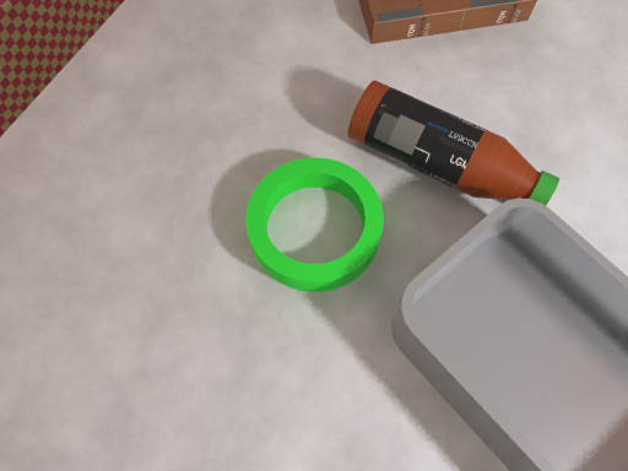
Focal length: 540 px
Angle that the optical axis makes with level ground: 66°
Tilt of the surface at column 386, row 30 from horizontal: 90°
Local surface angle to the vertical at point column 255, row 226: 90°
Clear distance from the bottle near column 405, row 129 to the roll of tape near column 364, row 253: 1.0 inches
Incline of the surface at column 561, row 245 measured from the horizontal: 90°
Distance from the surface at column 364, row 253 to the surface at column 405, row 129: 3.9 inches
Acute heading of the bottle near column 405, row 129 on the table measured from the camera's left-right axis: 30°
